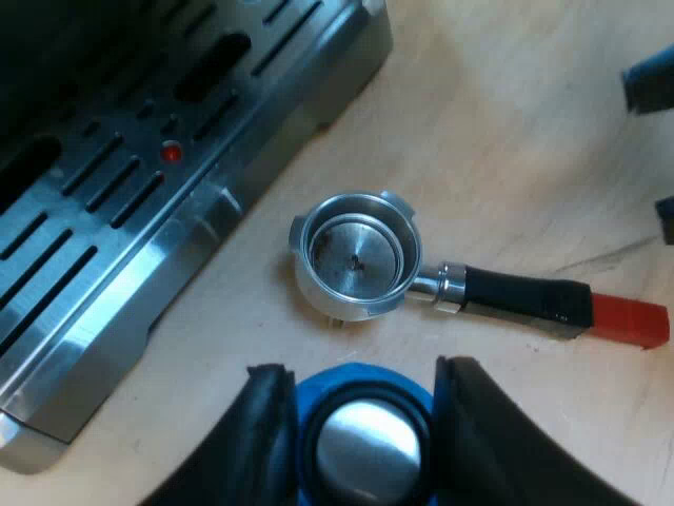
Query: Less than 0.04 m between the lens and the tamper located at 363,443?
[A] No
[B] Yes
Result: A
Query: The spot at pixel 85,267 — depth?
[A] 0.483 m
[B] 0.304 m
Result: B
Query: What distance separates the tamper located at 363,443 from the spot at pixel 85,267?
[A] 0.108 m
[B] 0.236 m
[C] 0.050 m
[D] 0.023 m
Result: B
